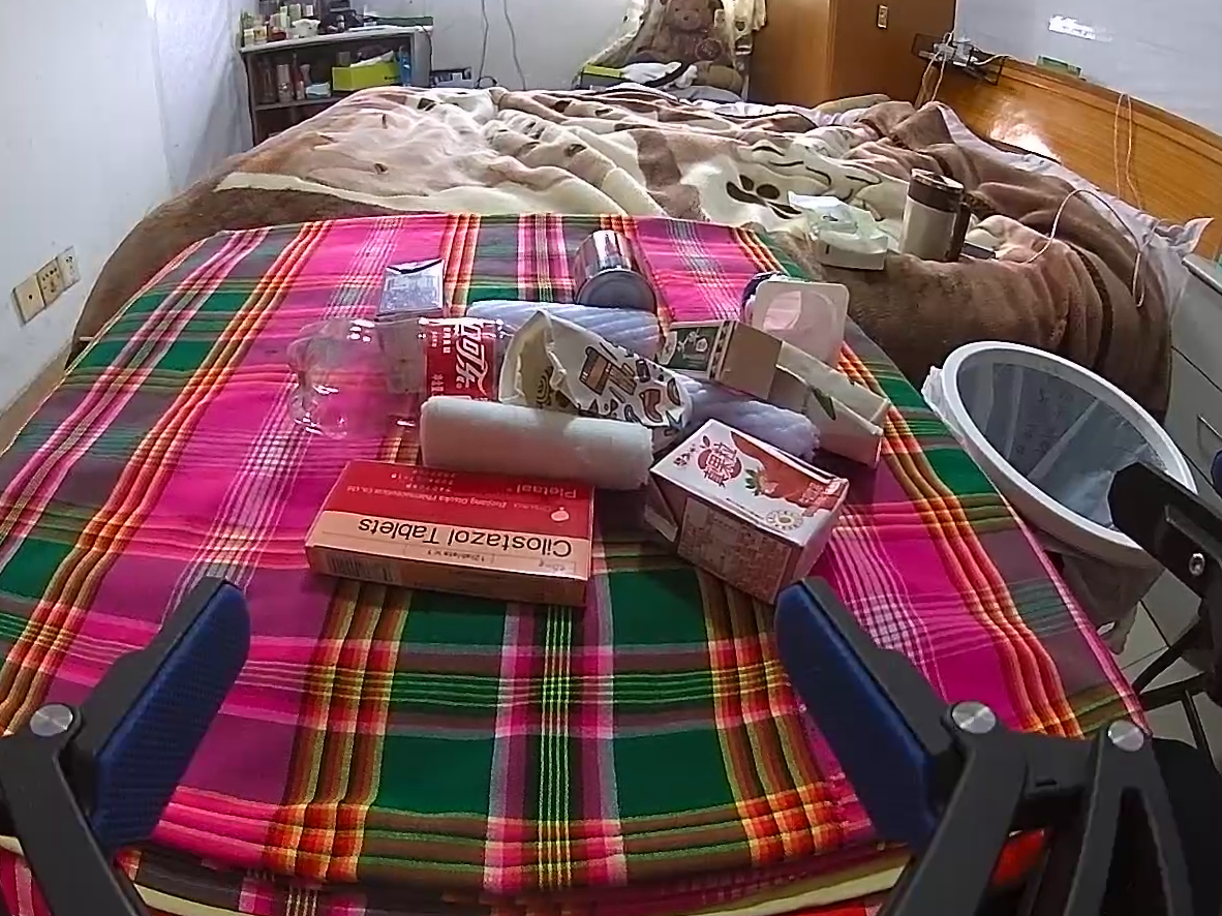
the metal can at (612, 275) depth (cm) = 37.8
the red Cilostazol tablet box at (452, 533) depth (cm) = 24.1
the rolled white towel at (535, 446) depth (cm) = 26.6
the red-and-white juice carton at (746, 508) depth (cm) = 22.7
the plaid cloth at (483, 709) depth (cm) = 19.4
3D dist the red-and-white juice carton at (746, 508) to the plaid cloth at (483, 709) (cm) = 12.0
